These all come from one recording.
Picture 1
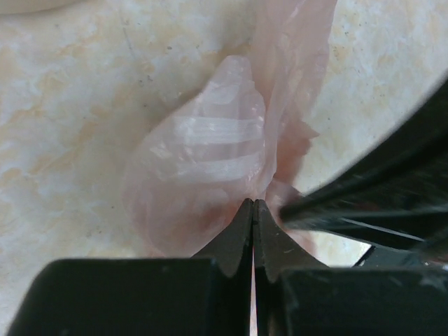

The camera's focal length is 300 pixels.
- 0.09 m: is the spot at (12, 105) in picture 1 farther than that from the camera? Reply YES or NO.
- YES
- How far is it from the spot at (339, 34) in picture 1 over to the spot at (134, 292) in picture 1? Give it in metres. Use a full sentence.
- The Euclidean distance from the spot at (339, 34) in picture 1 to the spot at (134, 292) in picture 1 measures 0.332 m.
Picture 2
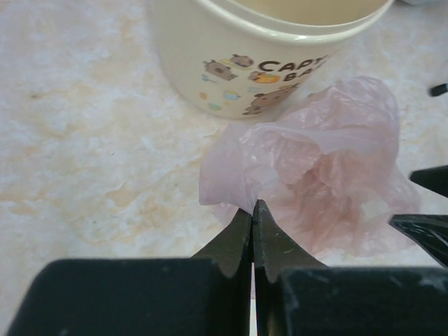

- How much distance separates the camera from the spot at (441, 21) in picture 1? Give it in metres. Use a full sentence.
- The camera is separated from the spot at (441, 21) in picture 1 by 0.375 m.
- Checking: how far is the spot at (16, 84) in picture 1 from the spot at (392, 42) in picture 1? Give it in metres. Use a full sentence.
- In the real scene, the spot at (16, 84) in picture 1 and the spot at (392, 42) in picture 1 are separated by 0.363 m, point to point.
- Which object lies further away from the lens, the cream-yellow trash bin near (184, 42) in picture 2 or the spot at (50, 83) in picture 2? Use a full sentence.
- Of the cream-yellow trash bin near (184, 42) in picture 2 and the spot at (50, 83) in picture 2, the one with the larger depth is the spot at (50, 83) in picture 2.
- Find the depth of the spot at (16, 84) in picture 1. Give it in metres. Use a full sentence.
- The camera sees the spot at (16, 84) in picture 1 at a depth of 0.192 m.
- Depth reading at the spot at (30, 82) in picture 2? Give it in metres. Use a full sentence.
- The depth of the spot at (30, 82) in picture 2 is 0.415 m.
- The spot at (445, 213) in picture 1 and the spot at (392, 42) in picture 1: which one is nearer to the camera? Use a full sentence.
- Of the spot at (445, 213) in picture 1 and the spot at (392, 42) in picture 1, the shallower in depth is the spot at (445, 213) in picture 1.
